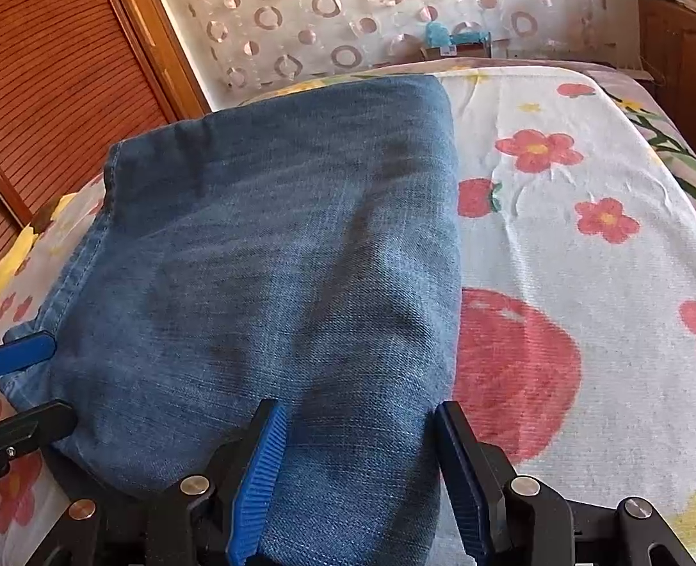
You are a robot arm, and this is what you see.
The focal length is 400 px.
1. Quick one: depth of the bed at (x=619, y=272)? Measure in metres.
Around 0.165 m.
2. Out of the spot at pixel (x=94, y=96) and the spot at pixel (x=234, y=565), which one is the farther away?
The spot at pixel (x=94, y=96).
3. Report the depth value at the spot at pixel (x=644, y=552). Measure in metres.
Around 0.046 m.
